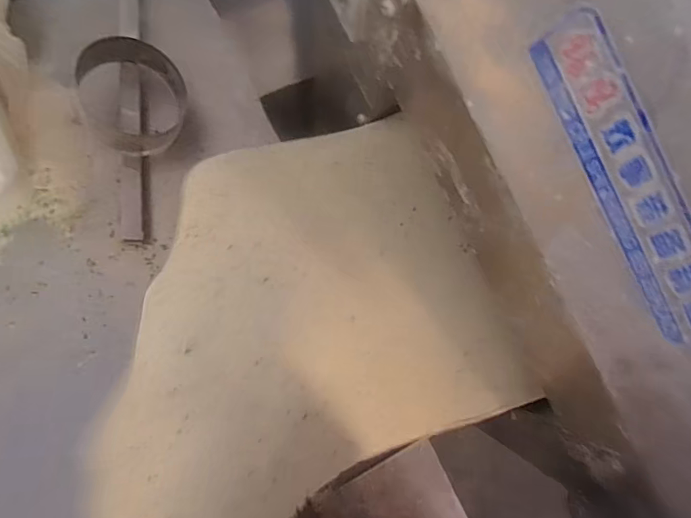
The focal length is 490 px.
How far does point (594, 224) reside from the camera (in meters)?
0.274

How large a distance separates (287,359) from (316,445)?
88 millimetres

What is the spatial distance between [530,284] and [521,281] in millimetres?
13

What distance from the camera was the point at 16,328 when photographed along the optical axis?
581 mm

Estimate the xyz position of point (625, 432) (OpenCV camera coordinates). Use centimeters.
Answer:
(19.0, 11.7, 30.1)

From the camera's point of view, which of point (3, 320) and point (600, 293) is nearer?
point (600, 293)

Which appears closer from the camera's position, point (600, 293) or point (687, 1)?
point (687, 1)

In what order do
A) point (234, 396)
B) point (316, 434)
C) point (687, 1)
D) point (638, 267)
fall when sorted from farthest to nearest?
point (316, 434), point (234, 396), point (638, 267), point (687, 1)

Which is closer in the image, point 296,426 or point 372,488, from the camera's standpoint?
point 296,426

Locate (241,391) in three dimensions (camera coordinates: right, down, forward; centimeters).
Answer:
(-7.8, 10.3, 37.6)

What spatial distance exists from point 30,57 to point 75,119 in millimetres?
71

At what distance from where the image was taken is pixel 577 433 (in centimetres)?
37.3

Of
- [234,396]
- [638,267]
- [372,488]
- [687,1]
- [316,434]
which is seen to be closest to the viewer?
[687,1]

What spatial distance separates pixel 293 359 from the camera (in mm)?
401

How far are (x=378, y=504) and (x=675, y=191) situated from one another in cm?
48.3

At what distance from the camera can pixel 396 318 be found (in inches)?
17.96

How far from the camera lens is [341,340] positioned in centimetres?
43.3

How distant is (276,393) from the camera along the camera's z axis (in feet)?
1.266

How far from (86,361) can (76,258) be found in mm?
120

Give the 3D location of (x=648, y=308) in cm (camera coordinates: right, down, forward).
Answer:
(17.5, 2.9, 26.2)

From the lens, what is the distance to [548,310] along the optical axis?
327 millimetres

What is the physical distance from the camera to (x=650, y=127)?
23.8 cm

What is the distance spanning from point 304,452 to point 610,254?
29.0 cm
